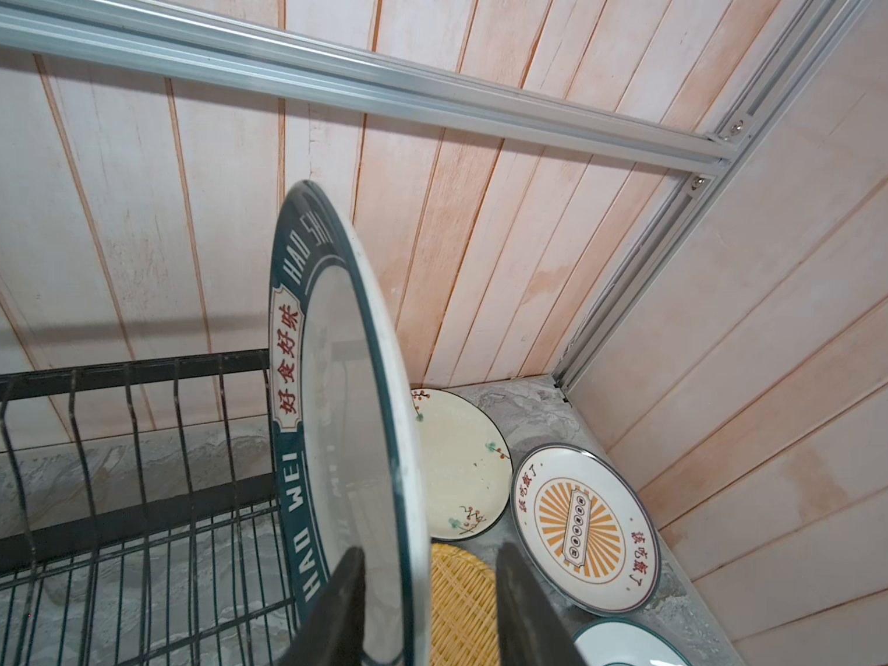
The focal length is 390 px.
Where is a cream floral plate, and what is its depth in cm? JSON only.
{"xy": [466, 460], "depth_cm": 53.0}
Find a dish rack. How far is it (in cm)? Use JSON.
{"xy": [133, 601], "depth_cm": 34.3}
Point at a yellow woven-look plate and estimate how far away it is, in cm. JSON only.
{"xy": [463, 581], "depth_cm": 41.8}
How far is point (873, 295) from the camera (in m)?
0.381
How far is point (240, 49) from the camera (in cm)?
24.0
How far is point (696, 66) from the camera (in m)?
0.400
